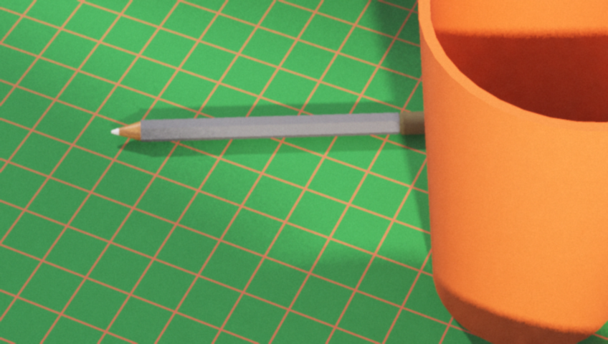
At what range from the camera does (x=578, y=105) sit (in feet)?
1.65

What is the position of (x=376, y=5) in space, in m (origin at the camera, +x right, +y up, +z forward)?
(0.026, 0.060, 0.597)

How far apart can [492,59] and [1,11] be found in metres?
0.19

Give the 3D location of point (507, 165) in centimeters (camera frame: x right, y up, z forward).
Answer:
(5.2, 0.2, 42.8)

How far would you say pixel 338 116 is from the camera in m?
0.55

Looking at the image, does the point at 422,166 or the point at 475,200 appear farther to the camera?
the point at 422,166

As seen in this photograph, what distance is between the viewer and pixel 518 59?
49.3 cm

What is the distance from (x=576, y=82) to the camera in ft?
1.63

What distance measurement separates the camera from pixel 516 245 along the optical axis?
455 millimetres

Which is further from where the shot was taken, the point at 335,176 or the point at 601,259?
the point at 335,176

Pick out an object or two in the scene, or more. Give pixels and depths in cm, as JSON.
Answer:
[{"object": "pencil", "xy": [275, 127], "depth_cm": 54.9}]

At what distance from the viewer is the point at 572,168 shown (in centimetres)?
42.1

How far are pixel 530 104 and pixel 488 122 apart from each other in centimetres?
8.9

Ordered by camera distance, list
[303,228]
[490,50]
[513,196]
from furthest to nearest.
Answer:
1. [303,228]
2. [490,50]
3. [513,196]

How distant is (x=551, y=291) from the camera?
471 millimetres

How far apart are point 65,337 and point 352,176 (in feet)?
0.36

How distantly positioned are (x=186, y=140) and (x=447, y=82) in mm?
149

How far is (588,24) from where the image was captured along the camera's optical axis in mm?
482
